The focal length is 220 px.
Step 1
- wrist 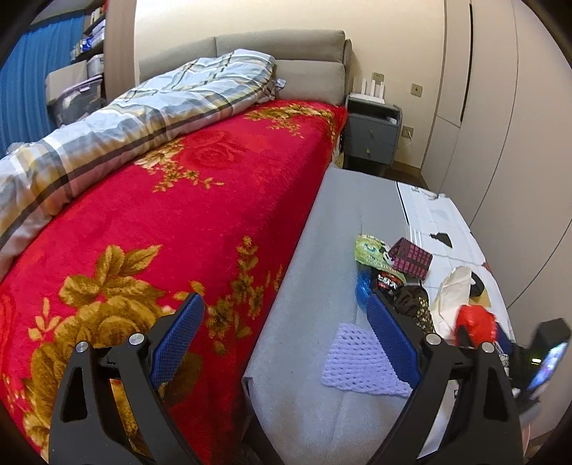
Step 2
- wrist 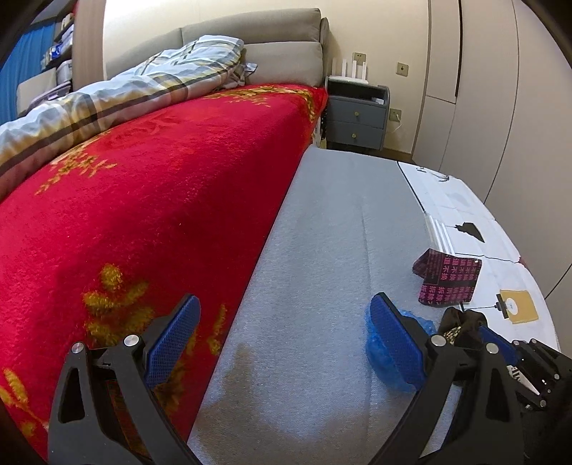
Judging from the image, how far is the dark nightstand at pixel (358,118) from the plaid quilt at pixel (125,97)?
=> The distance is about 1023 millimeters.
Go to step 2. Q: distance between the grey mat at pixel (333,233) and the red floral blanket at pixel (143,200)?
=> That's roughly 213 millimeters.
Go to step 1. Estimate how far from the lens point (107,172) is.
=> I'd say 323 millimeters.
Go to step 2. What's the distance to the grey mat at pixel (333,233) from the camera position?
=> It's about 269 millimeters away.
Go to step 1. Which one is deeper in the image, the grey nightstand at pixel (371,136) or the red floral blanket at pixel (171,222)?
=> The grey nightstand lies farther out.
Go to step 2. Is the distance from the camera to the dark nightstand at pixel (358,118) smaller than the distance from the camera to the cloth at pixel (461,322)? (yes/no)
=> no
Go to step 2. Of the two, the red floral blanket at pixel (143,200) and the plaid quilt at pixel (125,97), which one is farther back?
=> I'd go with the plaid quilt.
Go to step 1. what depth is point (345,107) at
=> Looks like 1087 millimeters.
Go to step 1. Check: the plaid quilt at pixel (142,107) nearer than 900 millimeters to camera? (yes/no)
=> yes
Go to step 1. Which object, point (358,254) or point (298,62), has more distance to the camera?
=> Point (298,62) is farther.
